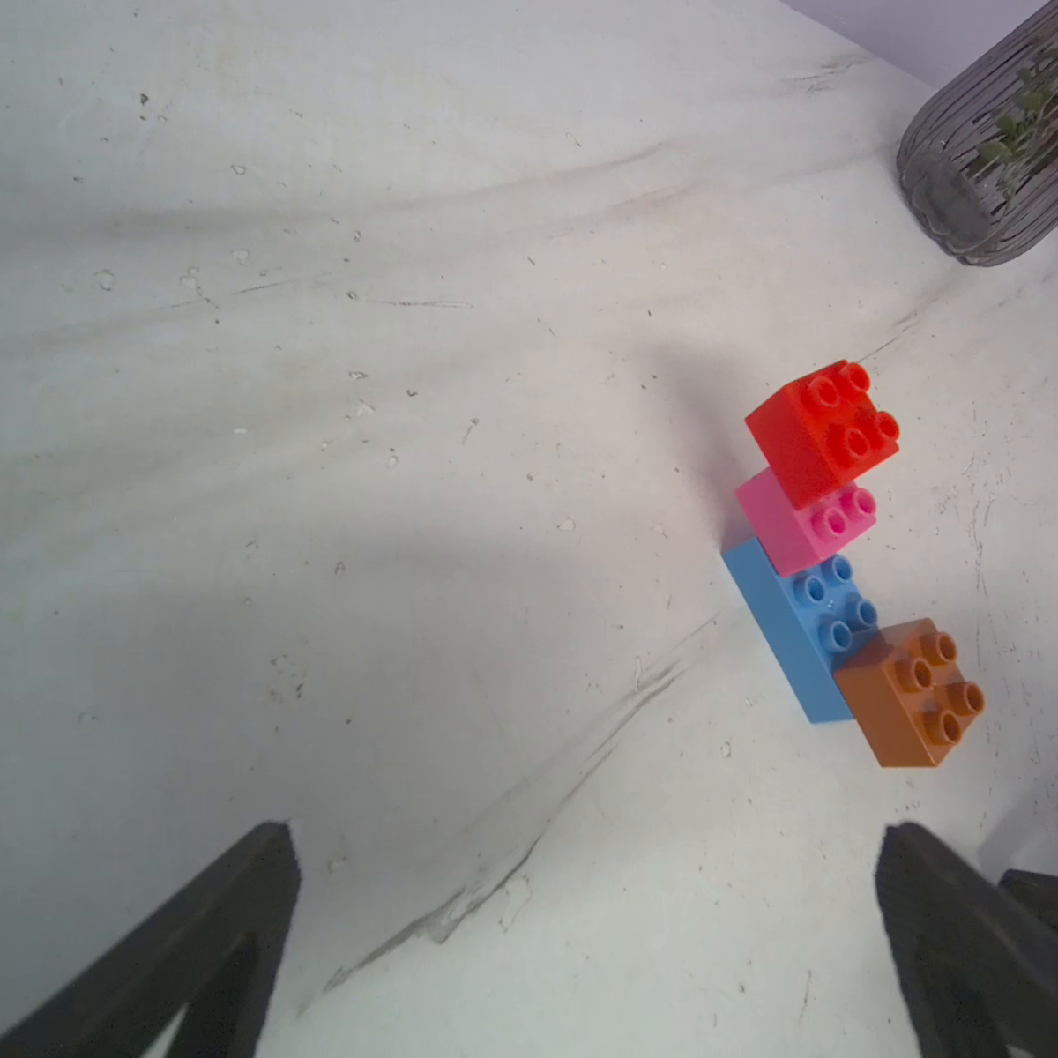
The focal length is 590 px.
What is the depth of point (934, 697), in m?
0.182
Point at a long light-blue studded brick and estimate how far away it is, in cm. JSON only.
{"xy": [788, 623], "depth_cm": 19.9}
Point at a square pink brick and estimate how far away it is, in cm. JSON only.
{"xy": [798, 527], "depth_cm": 18.2}
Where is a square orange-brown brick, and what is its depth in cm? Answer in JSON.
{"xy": [909, 697], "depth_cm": 17.7}
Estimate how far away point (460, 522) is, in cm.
17.5
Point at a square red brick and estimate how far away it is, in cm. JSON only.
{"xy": [816, 431], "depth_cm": 17.1}
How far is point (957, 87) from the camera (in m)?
0.345
